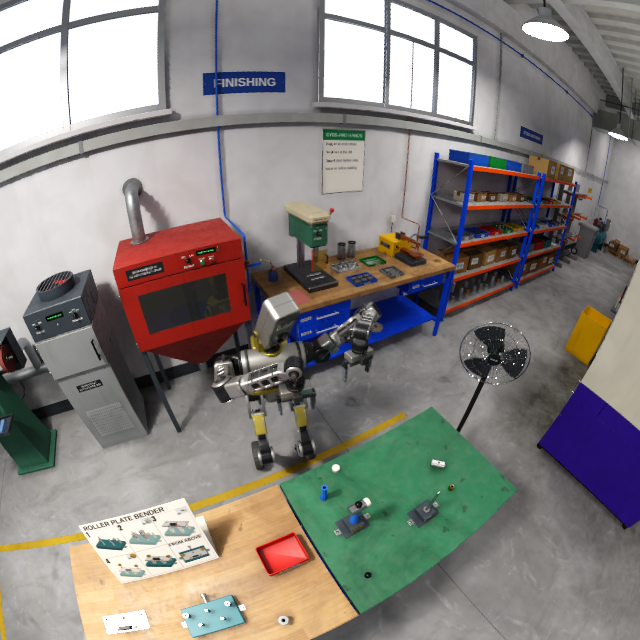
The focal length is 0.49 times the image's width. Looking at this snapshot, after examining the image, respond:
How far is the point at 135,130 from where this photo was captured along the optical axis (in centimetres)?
155.5

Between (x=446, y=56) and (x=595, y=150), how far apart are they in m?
6.670

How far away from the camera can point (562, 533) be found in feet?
4.574

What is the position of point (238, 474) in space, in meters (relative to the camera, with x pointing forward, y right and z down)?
(1.983, -0.571, 1.083)

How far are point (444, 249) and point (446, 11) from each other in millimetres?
2827

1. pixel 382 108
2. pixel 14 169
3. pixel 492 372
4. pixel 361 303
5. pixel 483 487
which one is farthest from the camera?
pixel 361 303

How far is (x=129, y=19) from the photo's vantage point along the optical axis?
3.607 feet

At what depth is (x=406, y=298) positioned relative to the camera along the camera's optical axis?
361.2 centimetres

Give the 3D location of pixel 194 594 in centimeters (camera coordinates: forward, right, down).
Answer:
(74.6, -43.9, 96.1)

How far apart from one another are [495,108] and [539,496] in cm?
424.1

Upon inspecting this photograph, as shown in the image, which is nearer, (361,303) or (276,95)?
(276,95)

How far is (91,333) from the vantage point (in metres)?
1.568

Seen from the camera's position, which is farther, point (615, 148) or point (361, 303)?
point (615, 148)

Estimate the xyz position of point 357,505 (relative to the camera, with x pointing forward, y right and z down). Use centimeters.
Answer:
(89.2, 12.1, 59.8)

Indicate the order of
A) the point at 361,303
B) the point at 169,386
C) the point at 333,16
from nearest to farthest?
the point at 333,16 < the point at 169,386 < the point at 361,303

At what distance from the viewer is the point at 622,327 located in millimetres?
1299

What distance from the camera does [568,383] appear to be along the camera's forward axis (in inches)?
103.20

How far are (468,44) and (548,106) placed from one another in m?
2.476

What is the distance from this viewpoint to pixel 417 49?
213.2cm

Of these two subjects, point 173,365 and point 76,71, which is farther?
point 173,365

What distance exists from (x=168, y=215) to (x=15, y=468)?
263.2cm

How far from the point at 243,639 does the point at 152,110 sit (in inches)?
107.31

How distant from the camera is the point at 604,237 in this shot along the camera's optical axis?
6473mm
